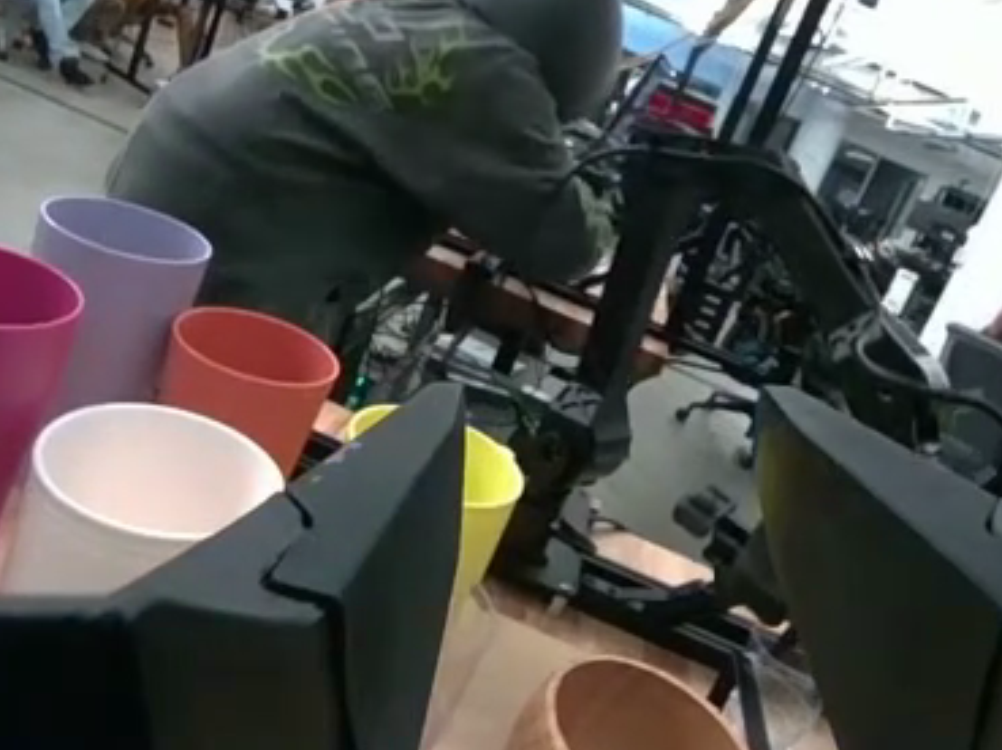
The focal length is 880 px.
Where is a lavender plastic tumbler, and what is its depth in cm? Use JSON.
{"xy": [134, 305], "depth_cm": 39.5}
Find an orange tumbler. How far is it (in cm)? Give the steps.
Position in the image: (210, 376)
Endpoints: (172, 340), (315, 411)
Apparent size = √((315 - 172)² + (411 - 340)²) = 160 px
Actual size ≈ 7.1 cm
Depth = focal length · actual size / apparent size = 880 · 7.1 / 160 = 39.0 cm
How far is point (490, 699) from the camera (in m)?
0.41
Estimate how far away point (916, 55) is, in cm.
483.8
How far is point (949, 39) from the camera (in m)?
4.75
